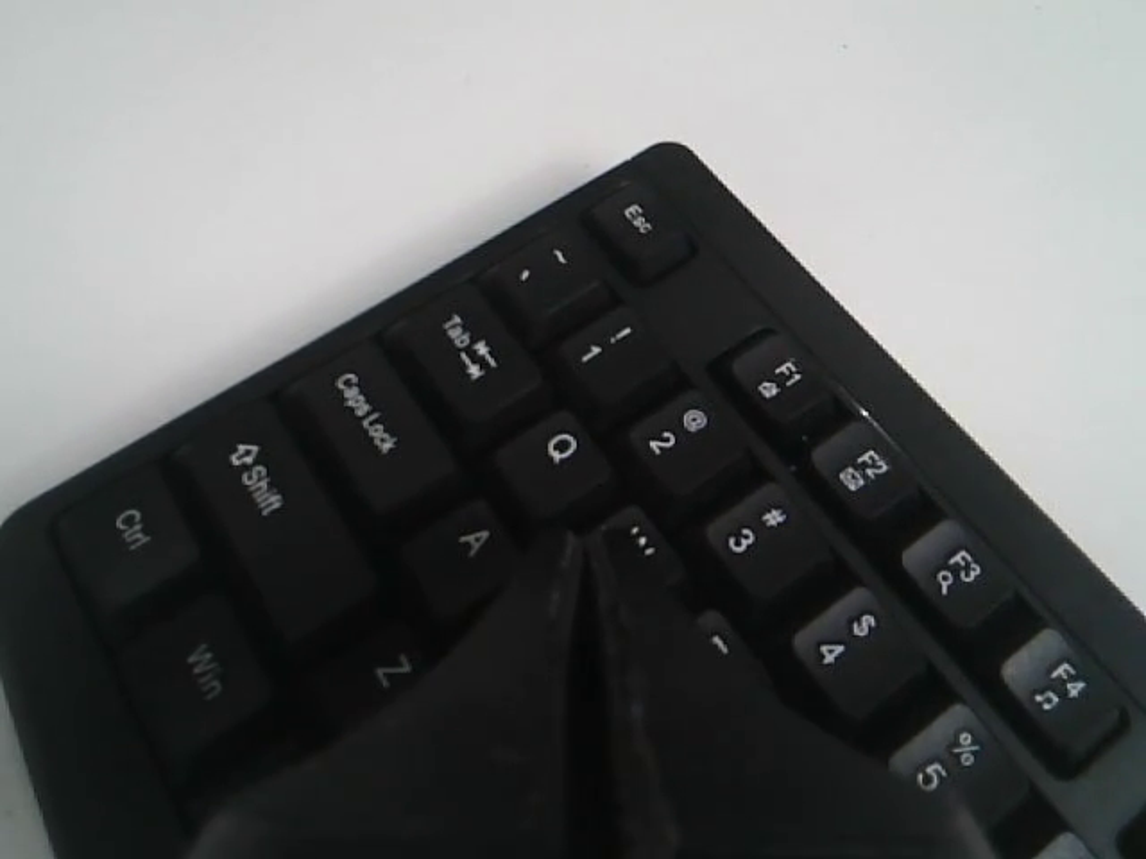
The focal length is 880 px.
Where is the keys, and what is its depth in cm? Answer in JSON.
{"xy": [359, 430], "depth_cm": 13.7}
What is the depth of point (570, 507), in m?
0.13
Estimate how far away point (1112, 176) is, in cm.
18.5
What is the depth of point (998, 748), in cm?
11.7
